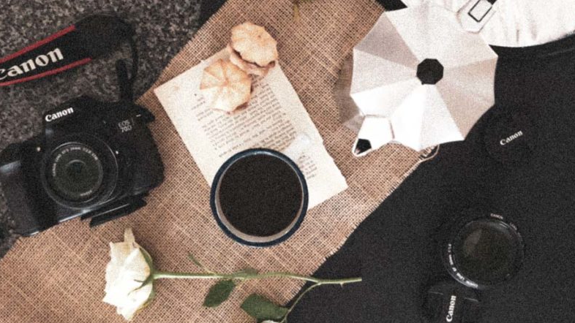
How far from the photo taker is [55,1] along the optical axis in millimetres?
607

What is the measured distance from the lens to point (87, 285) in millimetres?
580

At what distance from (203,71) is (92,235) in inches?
8.1

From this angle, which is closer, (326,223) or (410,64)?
(410,64)

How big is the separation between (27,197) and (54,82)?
0.49 ft

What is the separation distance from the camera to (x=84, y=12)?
61cm

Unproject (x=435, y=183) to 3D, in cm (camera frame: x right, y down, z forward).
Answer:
(15, 2, 60)

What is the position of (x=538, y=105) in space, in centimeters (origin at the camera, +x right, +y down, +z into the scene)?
(26, -6, 60)

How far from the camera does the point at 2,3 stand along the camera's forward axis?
0.61 metres

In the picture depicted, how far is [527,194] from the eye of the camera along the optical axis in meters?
0.61

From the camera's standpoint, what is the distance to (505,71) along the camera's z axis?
595 millimetres

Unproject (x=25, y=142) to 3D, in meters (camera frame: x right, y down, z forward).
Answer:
(-0.25, -0.02, 0.53)

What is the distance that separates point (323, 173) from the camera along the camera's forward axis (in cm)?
57

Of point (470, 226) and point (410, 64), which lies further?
point (470, 226)

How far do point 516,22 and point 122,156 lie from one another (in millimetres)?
384

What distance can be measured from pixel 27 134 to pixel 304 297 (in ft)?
1.15

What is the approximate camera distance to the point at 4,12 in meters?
0.61

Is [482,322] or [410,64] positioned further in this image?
[482,322]

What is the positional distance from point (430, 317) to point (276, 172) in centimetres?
23

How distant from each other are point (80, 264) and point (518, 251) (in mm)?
443

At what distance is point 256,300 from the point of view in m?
0.57
